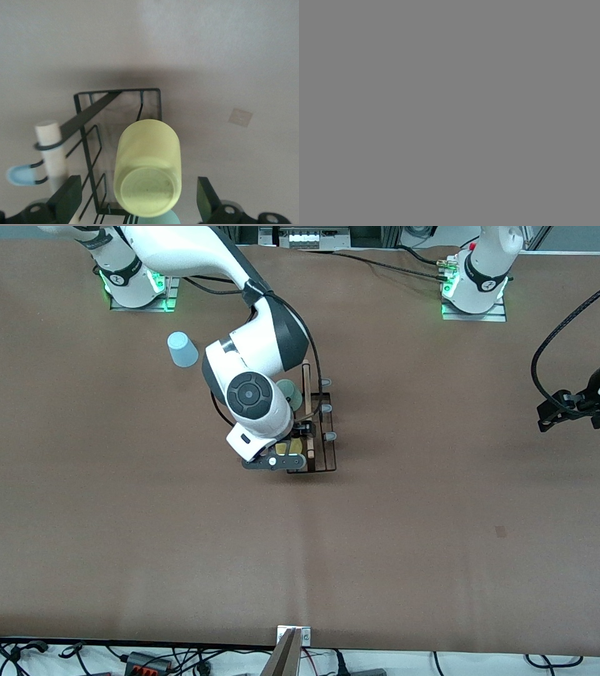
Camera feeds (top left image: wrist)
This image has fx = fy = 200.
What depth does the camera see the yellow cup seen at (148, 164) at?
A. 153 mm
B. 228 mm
A. 153 mm
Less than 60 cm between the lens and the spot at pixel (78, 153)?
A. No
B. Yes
B. Yes
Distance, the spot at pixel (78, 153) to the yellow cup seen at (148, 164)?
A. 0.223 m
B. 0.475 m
A. 0.223 m
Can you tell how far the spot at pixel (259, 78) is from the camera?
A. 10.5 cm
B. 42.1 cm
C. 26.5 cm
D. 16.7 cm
C. 26.5 cm
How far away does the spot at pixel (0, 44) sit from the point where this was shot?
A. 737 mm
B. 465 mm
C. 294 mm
C. 294 mm
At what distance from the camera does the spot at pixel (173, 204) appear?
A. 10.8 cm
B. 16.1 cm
B. 16.1 cm
